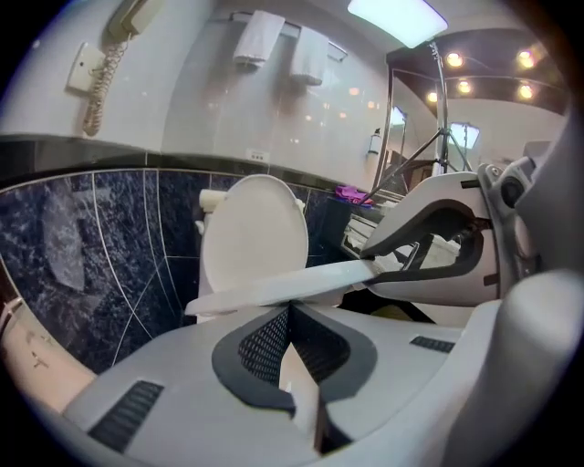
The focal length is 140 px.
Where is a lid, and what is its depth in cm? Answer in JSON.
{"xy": [256, 235], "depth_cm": 43.6}
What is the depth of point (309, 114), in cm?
52.1
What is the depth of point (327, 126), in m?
0.569
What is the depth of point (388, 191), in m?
0.791
